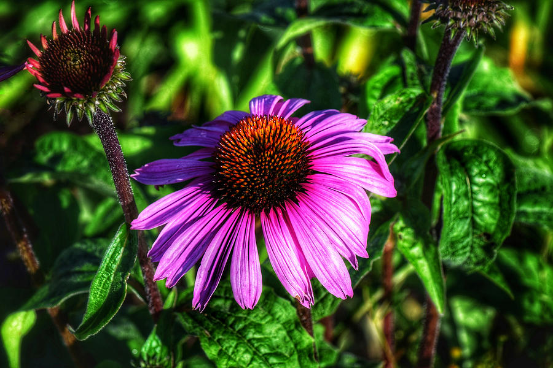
Question: How much distance separates the camera from the green leaf near [475, 201]?
Answer: About 11.2 inches

Question: Range to the purple coneflower near [272, 194]?
Answer: About 10.2 inches

Question: Looking at this photo, what's the depth of the flower stem near [127, 204]?
Answer: About 10.0 inches

